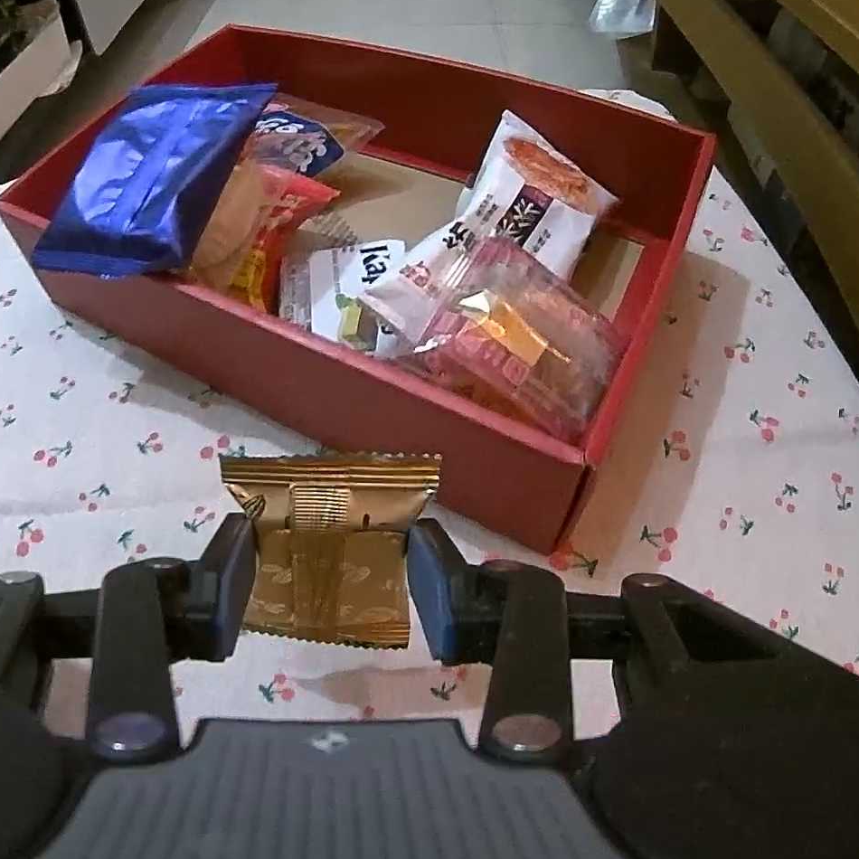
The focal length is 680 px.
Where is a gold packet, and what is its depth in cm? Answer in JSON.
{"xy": [333, 516], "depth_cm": 14.3}
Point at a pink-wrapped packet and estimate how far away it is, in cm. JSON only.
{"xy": [514, 337], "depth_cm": 23.5}
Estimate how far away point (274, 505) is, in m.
0.14
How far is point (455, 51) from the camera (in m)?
1.05
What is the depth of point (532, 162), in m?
0.29
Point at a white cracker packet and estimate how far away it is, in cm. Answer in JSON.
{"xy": [534, 198], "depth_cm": 27.4}
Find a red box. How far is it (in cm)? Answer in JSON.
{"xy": [509, 476], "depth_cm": 20.1}
